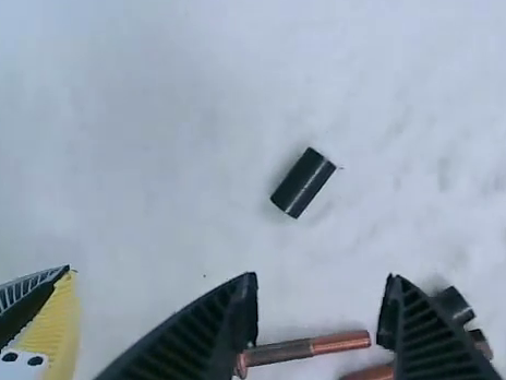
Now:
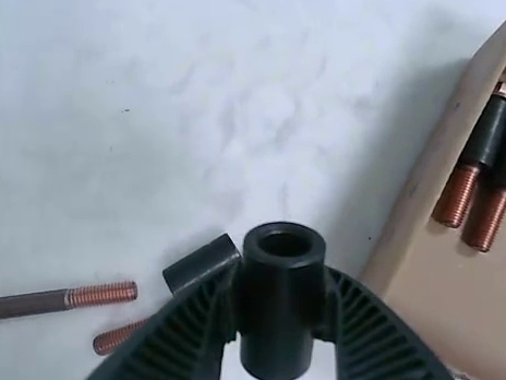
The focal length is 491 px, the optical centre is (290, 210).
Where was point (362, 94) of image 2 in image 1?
out of view
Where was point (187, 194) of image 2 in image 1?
[407, 245]
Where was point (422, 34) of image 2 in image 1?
out of view
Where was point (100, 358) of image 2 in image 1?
out of view
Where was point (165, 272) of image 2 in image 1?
hidden
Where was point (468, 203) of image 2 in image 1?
out of view
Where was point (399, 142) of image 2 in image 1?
out of view
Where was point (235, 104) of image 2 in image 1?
[447, 148]
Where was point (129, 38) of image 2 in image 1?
[334, 92]
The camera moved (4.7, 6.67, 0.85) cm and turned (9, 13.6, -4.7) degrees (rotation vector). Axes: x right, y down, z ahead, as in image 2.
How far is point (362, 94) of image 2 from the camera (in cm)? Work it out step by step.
Match in image 1: out of view, so can't triangulate
Estimated depth: about 25.6 cm
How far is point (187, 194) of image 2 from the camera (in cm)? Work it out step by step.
Match in image 1: (407, 245)
Lens distortion: small
Corrected for the turn = (407, 245) rotated by (-9, -13.6, 4.7) degrees = (283, 327)
Parallax in y = 327 - 194 = 133 px
Pixels from centre = 327 - 210 = 117 px
Depth = (focal length * move down - pixels from centre * move ahead) / parallax = (491 * 6.67 - 117 * 0.85) / 133 = (3274.97 - 99.45) / 133 = 3175.52 / 133 = 23.9 cm
